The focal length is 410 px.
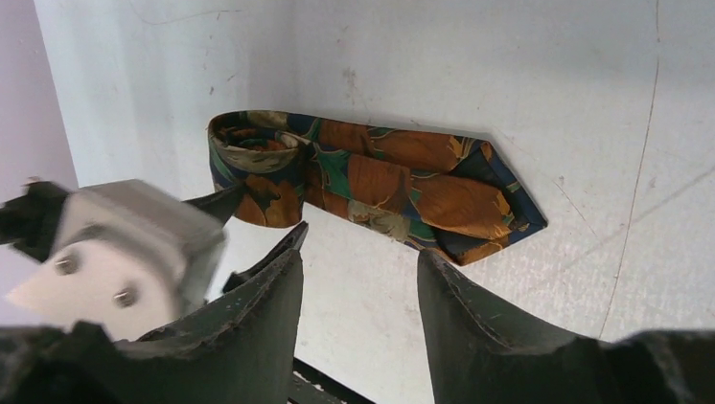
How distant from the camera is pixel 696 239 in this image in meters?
0.19

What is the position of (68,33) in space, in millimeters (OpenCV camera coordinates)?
(-343, -200, 490)

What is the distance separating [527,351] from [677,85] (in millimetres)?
178

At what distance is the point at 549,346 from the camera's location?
2.51 inches

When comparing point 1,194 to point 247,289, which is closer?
point 247,289

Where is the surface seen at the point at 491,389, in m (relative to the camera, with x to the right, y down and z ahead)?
(0.021, 0.029, 0.063)

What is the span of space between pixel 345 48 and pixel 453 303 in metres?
0.22

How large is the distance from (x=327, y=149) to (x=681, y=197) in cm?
20.2

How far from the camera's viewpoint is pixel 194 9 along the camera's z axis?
34.6 cm

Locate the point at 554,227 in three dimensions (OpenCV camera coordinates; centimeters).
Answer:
(10.7, 1.4, 22.2)

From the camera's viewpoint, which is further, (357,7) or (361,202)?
(361,202)

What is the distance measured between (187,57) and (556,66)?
307 mm

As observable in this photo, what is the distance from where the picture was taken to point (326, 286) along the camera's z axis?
1.135ft

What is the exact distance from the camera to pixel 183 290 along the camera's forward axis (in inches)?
5.62

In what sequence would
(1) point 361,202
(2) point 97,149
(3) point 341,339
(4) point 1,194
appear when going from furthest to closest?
1. (4) point 1,194
2. (2) point 97,149
3. (3) point 341,339
4. (1) point 361,202

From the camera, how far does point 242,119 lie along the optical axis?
0.32 metres

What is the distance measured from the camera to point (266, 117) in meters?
0.32

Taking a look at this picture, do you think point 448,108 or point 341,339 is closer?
point 448,108

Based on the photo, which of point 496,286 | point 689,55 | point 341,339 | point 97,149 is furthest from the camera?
point 97,149

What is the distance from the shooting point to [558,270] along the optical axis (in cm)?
22.8

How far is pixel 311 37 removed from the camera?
0.28 metres

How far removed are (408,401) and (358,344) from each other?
0.06 m

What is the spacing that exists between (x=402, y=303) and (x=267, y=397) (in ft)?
0.71
